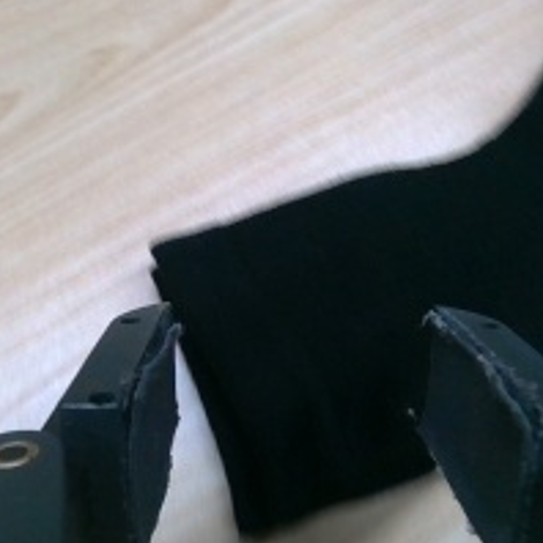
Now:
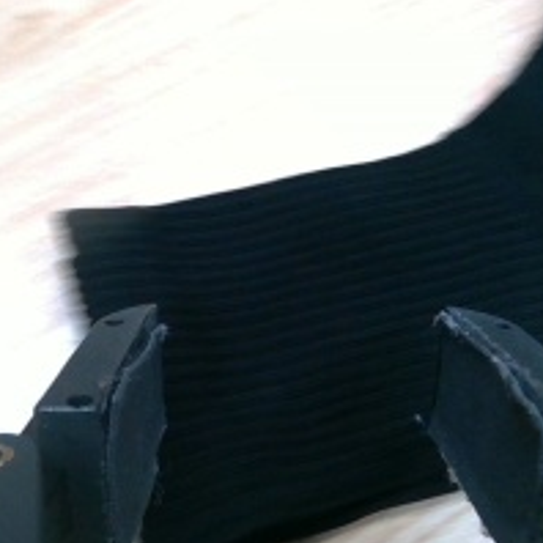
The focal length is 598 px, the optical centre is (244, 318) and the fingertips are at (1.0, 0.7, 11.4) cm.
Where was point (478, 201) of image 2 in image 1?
[515, 201]
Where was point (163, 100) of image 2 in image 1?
[227, 120]
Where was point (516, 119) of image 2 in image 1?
out of view
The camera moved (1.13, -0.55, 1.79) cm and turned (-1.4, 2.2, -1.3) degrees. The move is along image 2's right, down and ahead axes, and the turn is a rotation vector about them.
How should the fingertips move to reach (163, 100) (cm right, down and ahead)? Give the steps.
In image 1: (227, 120)
Lens distortion: small
With the camera's turn undone = (227, 120) rotated by (1.4, -2.2, 1.3) degrees = (208, 103)
Disparity in x = 208 − 163 = 45 px
Pixels from centre = 208 − 244 = -36 px
Depth = (focal length × move right − pixels from centre × move ahead) / disparity = (598 × 1.13 − (-36) × 1.79) / 45 = (675.74 − (-64.44)) / 45 = 740.18 / 45 = 16.4 cm
Right of the camera = (x − centre x) × depth / focal length = (163 − 244) × 16.4 / 598 = -2.2 cm
Down from the camera = (y − centre y) × depth / focal length = (100 − 318) × 16.4 / 598 = -6.0 cm
Offset = (right, down, depth) − fingertips = (-2.2, -6.0, 16.4) − (1.0, 0.7, 11.4) = (-3.2, -6.7, 5.0) cm
Between the fingers? no
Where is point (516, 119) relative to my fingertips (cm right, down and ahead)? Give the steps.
In image 1: out of view, so can't triangulate
Depth by eye ≈ 16.2 cm
Right of the camera = (x − centre x) × depth / focal length = (516 − 244) × 16.2 / 598 = 7.4 cm
Down from the camera = (y − centre y) × depth / focal length = (119 − 318) × 16.2 / 598 = -5.4 cm
Offset = (right, down, depth) − fingertips = (7.4, -5.4, 16.2) − (1.0, 0.7, 11.4) = (6.4, -6.1, 4.8) cm
Between the fingers? no
